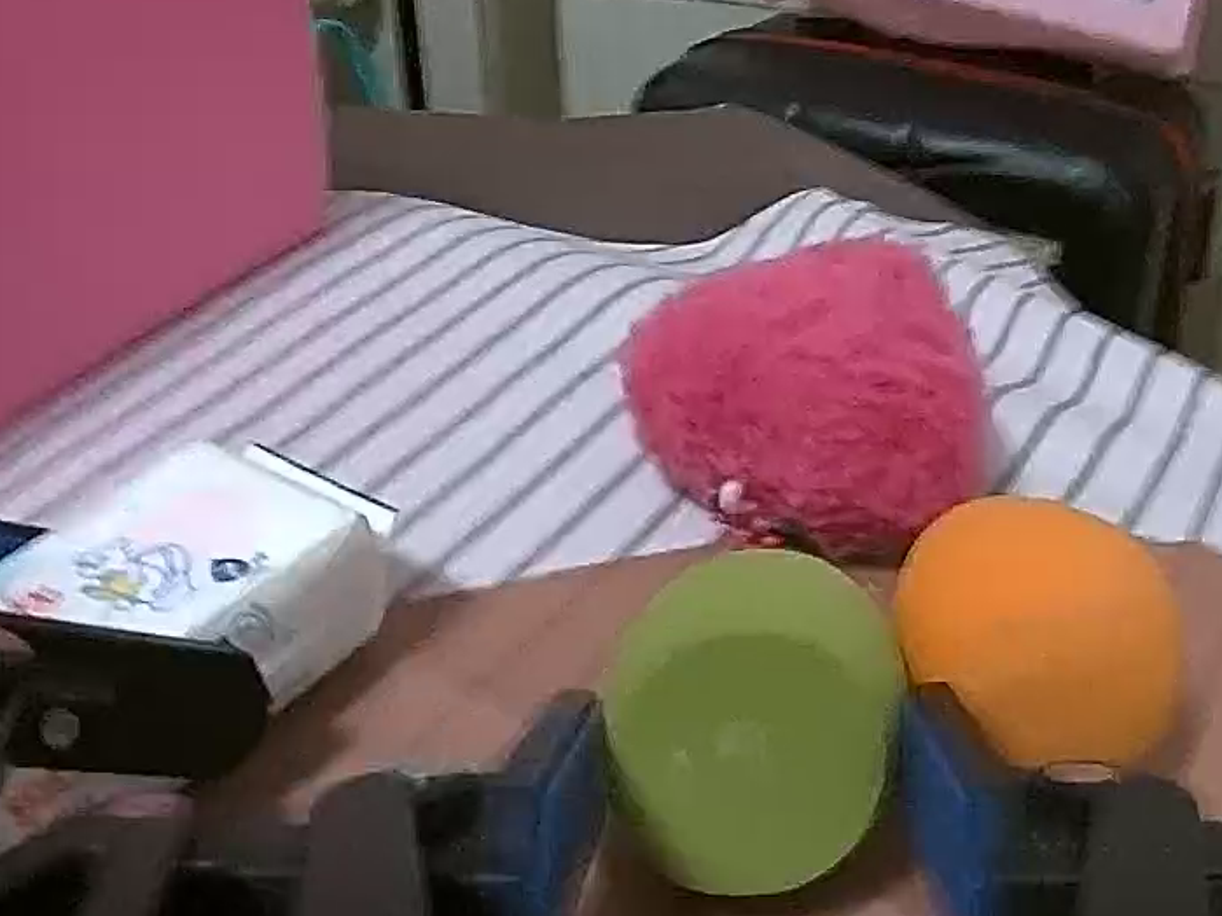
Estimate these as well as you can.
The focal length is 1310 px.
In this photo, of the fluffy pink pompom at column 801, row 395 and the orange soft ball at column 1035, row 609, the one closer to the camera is the orange soft ball.
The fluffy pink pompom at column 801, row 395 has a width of 0.056 m.
